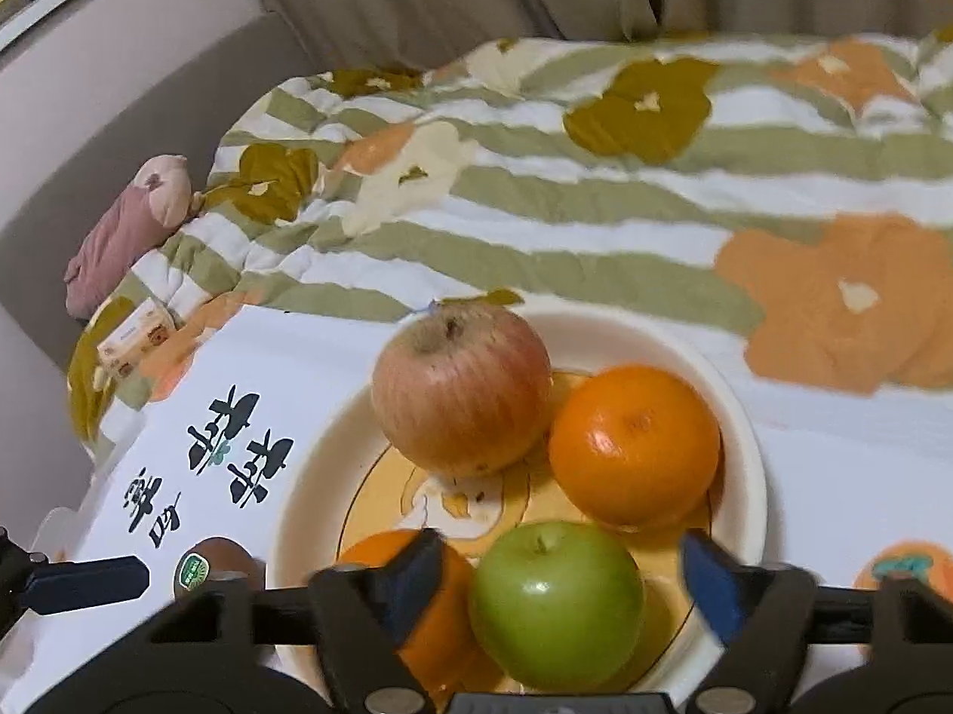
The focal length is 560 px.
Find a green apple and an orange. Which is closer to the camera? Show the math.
Green apple: pixel (555, 594), depth ≈ 13.6 cm
Orange: pixel (634, 437), depth ≈ 17.8 cm
Compare the depths: 13.6 < 17.8
Answer: green apple
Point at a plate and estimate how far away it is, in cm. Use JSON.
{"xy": [354, 488], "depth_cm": 25.3}
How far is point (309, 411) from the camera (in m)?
0.316
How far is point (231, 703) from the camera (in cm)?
5.0
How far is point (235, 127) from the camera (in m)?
1.089
